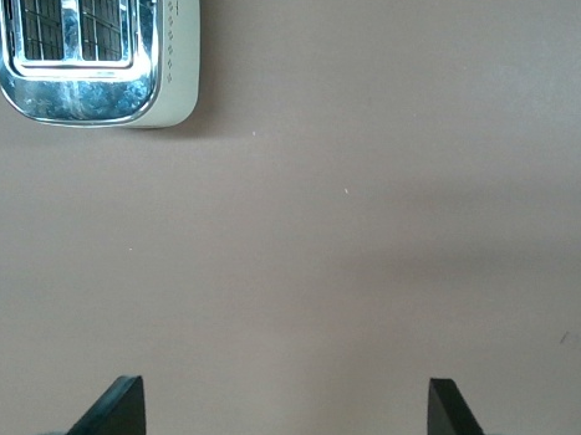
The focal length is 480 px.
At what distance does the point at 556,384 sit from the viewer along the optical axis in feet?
2.18

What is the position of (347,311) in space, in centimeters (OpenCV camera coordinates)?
(7.9, 12.9, 66.0)

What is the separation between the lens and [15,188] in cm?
65.3

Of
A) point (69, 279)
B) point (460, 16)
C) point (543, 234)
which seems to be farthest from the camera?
point (69, 279)

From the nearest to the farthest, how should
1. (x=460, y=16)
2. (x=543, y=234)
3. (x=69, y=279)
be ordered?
(x=460, y=16) → (x=543, y=234) → (x=69, y=279)

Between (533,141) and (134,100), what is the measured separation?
19.07 inches

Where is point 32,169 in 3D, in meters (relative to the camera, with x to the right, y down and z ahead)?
(-0.336, -0.063, 0.647)

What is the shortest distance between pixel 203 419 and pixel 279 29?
21.47 inches

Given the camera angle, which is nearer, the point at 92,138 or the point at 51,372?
the point at 92,138

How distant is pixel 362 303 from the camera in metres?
0.66

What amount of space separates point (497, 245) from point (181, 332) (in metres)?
0.45

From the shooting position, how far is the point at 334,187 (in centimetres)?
63.2

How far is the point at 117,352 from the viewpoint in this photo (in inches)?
26.94

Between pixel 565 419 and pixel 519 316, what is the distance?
17.9cm

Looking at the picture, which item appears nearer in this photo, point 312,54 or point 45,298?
point 312,54

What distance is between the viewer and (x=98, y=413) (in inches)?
4.98

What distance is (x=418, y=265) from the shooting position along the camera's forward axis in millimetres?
644

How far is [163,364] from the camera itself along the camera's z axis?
684mm

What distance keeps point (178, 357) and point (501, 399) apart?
466 mm

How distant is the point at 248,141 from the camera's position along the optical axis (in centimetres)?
62.7

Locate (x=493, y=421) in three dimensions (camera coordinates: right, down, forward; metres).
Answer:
(0.295, 0.298, 0.677)

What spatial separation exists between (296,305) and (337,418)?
181 mm

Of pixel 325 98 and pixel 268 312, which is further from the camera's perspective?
pixel 268 312
